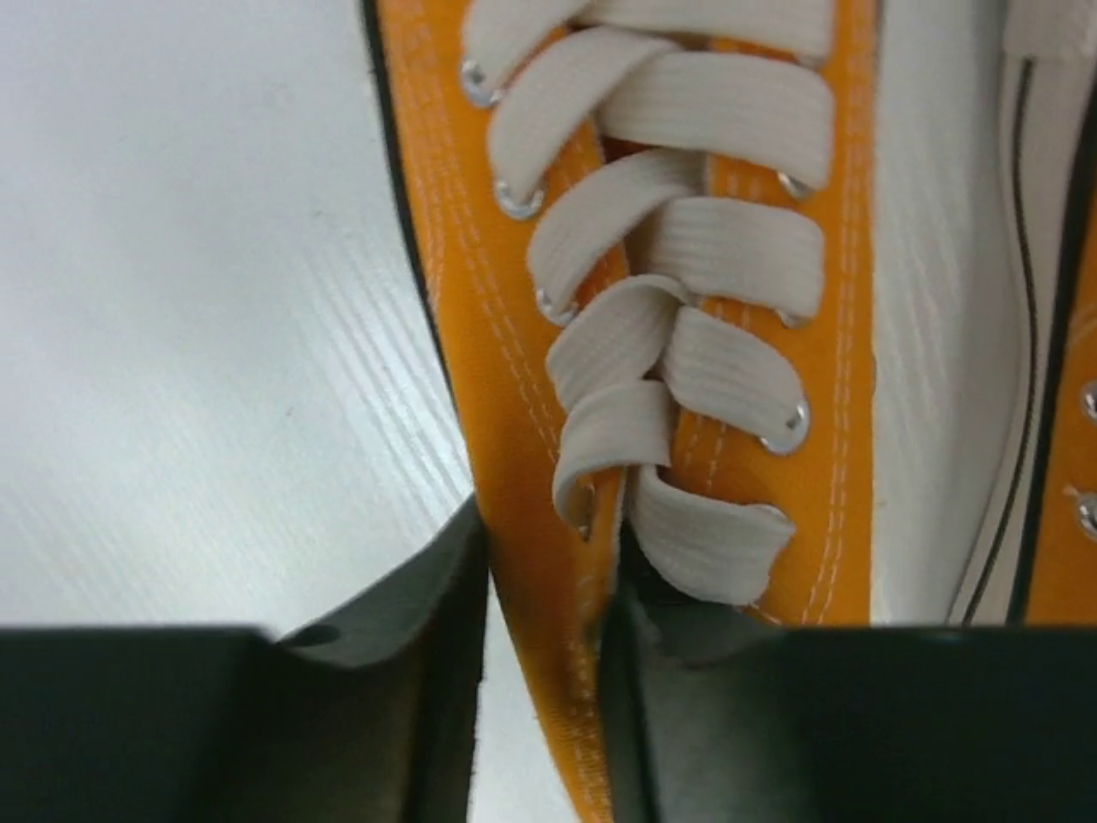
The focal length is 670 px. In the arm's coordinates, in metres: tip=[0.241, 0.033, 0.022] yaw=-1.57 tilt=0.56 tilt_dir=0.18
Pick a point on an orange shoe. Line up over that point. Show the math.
Orange shoe: pixel (635, 179)
Going straight down, the gripper lands at: (536, 506)
Gap right in the picture ≈ 0.019 m
Gap up in the picture ≈ 0.068 m
Picture right, in the arm's axes = (cos(yaw), sin(yaw)) = (cos(-1.57), sin(-1.57)) = (0.001, -1.000)
Picture up, in the arm's axes = (-sin(yaw), cos(yaw)) = (1.000, 0.001)
Move = gap right × picture right + gap up × picture up = 0.019 × (0.001, -1.000) + 0.068 × (1.000, 0.001) = (0.068, -0.019) m
Target = tip + move = (0.241, 0.033) + (0.068, -0.019) = (0.309, 0.014) m
Distance to move = √(0.068² + (-0.019)²) = 0.071 m
Already lined up (within 0.02 m)? 0.071 ≥ 0.02, so no
